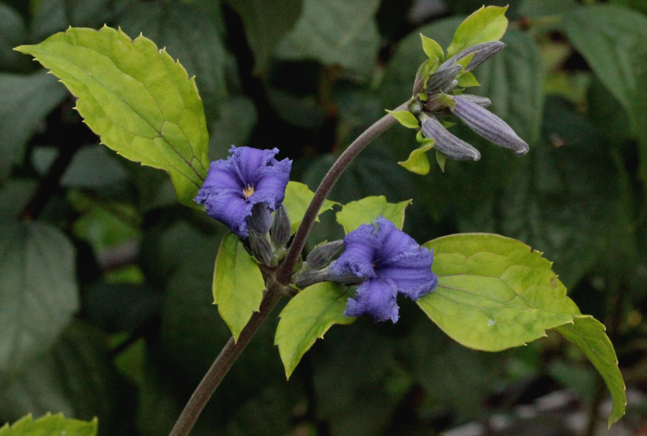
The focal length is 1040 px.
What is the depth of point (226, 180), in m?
0.264
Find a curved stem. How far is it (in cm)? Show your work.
Location: (325, 190)
Edges: (276, 279), (404, 103)
Span in the image = √((404 − 276)² + (279 − 103)²) = 218 px
Physical span ≈ 5.2 cm
Distance from the camera = focal length × physical span ÷ span in the image = 1040 × 5.2 ÷ 218 = 24.8 cm
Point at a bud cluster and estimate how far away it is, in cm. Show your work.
Location: (459, 103)
Edges: (423, 36), (480, 158)
Span in the image = √((480 − 423)² + (158 − 36)²) = 135 px
Physical span ≈ 3.3 cm
Distance from the camera = focal length × physical span ÷ span in the image = 1040 × 3.3 ÷ 135 = 25.4 cm
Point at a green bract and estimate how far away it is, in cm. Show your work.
Location: (510, 301)
Edges: (425, 245), (621, 377)
Span in the image = √((621 − 425)² + (377 − 245)²) = 236 px
Physical span ≈ 6.0 cm
Distance from the camera = focal length × physical span ÷ span in the image = 1040 × 6.0 ÷ 236 = 26.4 cm
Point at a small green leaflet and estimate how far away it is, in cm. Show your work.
Location: (133, 99)
Edges: (59, 32), (205, 169)
Span in the image = √((205 − 59)² + (169 − 32)²) = 200 px
Physical span ≈ 5.2 cm
Distance from the camera = focal length × physical span ÷ span in the image = 1040 × 5.2 ÷ 200 = 27.0 cm
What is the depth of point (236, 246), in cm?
26.6
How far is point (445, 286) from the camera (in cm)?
27.2
